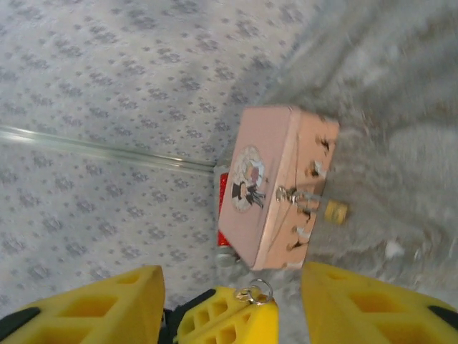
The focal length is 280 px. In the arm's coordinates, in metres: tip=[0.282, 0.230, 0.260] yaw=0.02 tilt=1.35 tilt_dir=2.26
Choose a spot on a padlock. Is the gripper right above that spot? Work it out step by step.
Padlock: at (335, 210)
Where the gripper would land: right of the image
Offset right in the image ≈ -0.193 m
Offset up in the image ≈ 0.099 m
Image right, in the arm's axes = (cos(yaw), sin(yaw)) = (cos(0.02), sin(0.02)) = (1.000, 0.020)
Image up, in the arm's axes = (-sin(yaw), cos(yaw)) = (-0.020, 1.000)
Move = offset right × image right + offset up × image up = -0.193 × (1.000, 0.020) + 0.099 × (-0.020, 1.000) = (-0.195, 0.095) m
Target = tip + move = (0.282, 0.230) + (-0.195, 0.095) = (0.087, 0.325) m
Length of the move = √((-0.195)² + 0.095²) = 0.217 m
Lined up (within 0.02 m)? 0.217 ≥ 0.02, so no
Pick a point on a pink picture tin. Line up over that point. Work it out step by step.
Pink picture tin: at (275, 183)
Where the gripper would land: right of the image
Offset right in the image ≈ -0.222 m
Offset up in the image ≈ 0.140 m
Image right, in the arm's axes = (cos(yaw), sin(yaw)) = (cos(0.02), sin(0.02)) = (1.000, 0.020)
Image up, in the arm's axes = (-sin(yaw), cos(yaw)) = (-0.020, 1.000)
Move = offset right × image right + offset up × image up = -0.222 × (1.000, 0.020) + 0.140 × (-0.020, 1.000) = (-0.225, 0.136) m
Target = tip + move = (0.282, 0.230) + (-0.225, 0.136) = (0.057, 0.366) m
Length of the move = √((-0.225)² + 0.136²) = 0.263 m
Lined up to begin with (within 0.02 m)? 0.263 ≥ 0.02, so no
